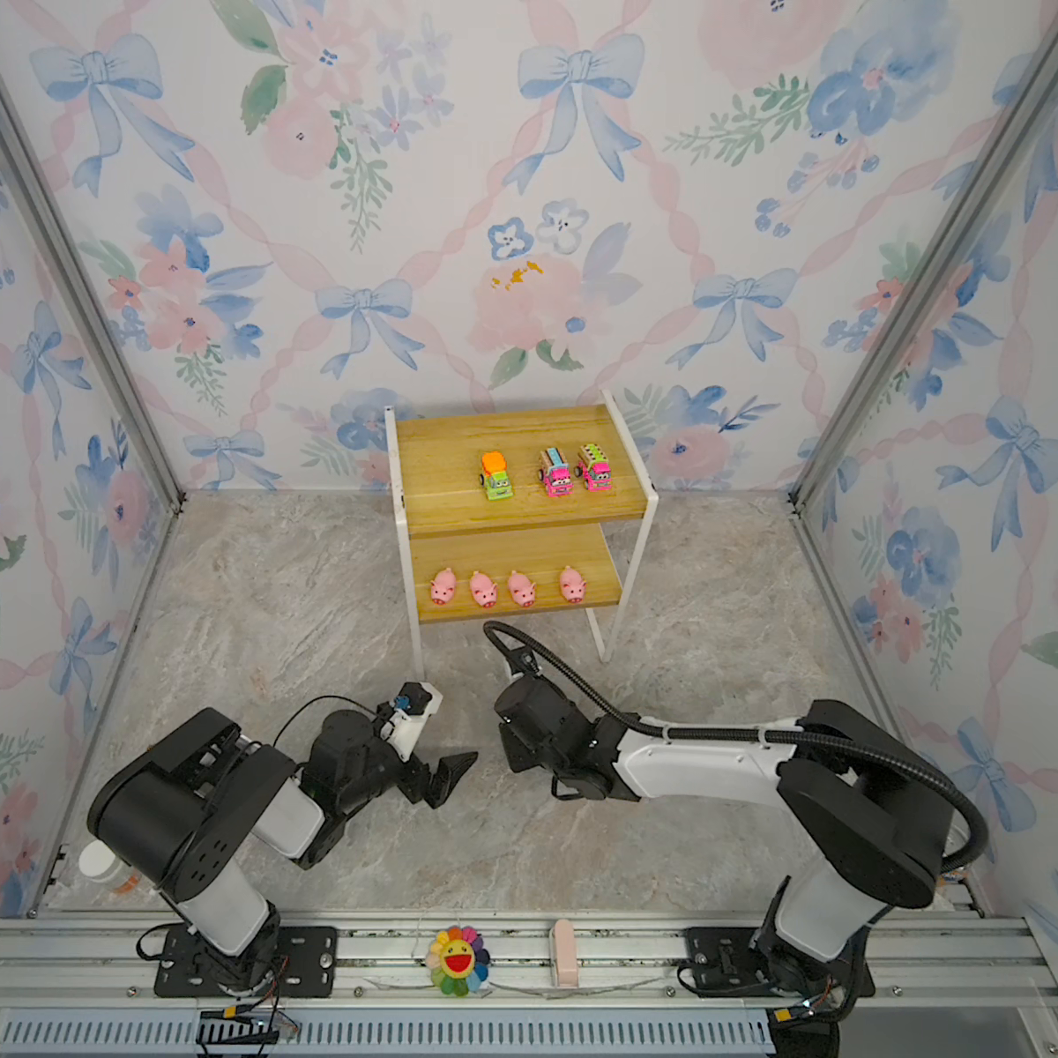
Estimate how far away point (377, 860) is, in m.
0.832
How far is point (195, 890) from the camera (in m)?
0.476
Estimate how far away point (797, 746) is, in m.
0.502
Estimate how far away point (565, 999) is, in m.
0.735
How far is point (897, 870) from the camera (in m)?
0.449
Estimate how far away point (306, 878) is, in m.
0.818
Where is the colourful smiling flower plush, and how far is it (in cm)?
(458, 957), 75.2 cm
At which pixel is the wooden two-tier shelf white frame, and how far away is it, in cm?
(525, 510), 75.3 cm
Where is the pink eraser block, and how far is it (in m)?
(567, 967), 0.727 m
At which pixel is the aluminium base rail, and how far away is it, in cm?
(629, 1001), 73.7 cm
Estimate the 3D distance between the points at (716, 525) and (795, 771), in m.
0.773
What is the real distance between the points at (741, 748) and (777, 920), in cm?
24.1
